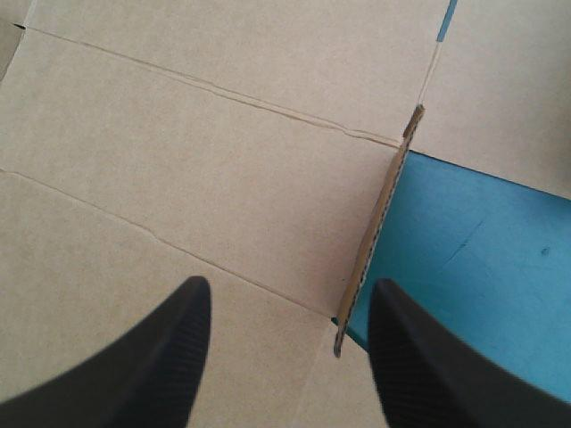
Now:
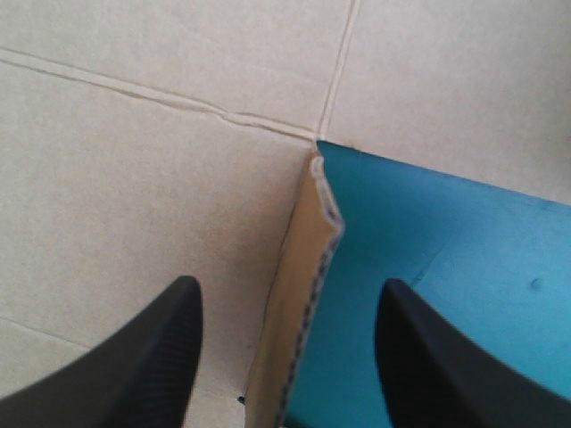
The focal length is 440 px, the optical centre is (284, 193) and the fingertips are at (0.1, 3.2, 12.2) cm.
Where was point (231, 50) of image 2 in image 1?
[354, 95]
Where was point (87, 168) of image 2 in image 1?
[258, 159]
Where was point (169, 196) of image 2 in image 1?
[305, 177]
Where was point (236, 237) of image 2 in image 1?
[343, 205]
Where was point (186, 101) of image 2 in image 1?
[324, 122]
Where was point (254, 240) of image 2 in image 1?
[354, 207]
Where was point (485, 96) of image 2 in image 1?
[507, 127]
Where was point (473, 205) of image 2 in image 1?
[501, 195]
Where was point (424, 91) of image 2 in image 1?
[469, 122]
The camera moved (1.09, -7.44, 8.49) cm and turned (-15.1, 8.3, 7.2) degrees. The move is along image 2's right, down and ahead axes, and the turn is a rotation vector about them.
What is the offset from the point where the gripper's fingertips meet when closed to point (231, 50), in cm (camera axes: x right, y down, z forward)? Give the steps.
Same point in image 1: (354, 95)
Lens distortion: small
Without the rotation = (354, 95) rotated by (15.1, -8.3, -7.2) degrees = (272, -40)
Shift in y = -40 - 50 = -90 px
Pixels from centre = -40 - 193 = -233 px
Depth = (focal length * move down - pixels from centre * move ahead) / shift = (440 * (-7.44) - (-233) * 8.49) / (-90) = (-3273.6 - (-1978.17)) / (-90) = -1295.43 / (-90) = 14.4 cm
Right of the camera = (x - centre x) * depth / focal length = (231 - 284) * 14.4 / 440 = -1.7 cm
Down from the camera = (y - centre y) * depth / focal length = (50 - 193) * 14.4 / 440 = -4.7 cm
From the fingertips = (right, down, depth) - fingertips = (-1.7, -4.7, 14.4) - (0.1, 3.2, 12.2) = (-1.8, -7.9, 2.2) cm
Would closing now pinch that exact spot? no
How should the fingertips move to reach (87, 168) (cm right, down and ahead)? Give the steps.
Same point in image 1: (258, 159)
Lens distortion: small
Without the rotation = (258, 159) rotated by (15.1, -8.3, -7.2) degrees = (177, 43)
Shift in y = 43 - 168 = -125 px
Pixels from centre = 43 - 193 = -150 px
Depth = (focal length * move down - pixels from centre * move ahead) / shift = (440 * (-7.44) - (-150) * 8.49) / (-125) = (-3273.6 - (-1273.5)) / (-125) = -2000.1 / (-125) = 16.0 cm
Right of the camera = (x - centre x) * depth / focal length = (87 - 284) * 16.0 / 440 = -7.2 cm
Down from the camera = (y - centre y) * depth / focal length = (168 - 193) * 16.0 / 440 = -0.9 cm
From the fingertips = (right, down, depth) - fingertips = (-7.2, -0.9, 16.0) - (0.1, 3.2, 12.2) = (-7.3, -4.1, 3.8) cm
Would closing now pinch that exact spot? no
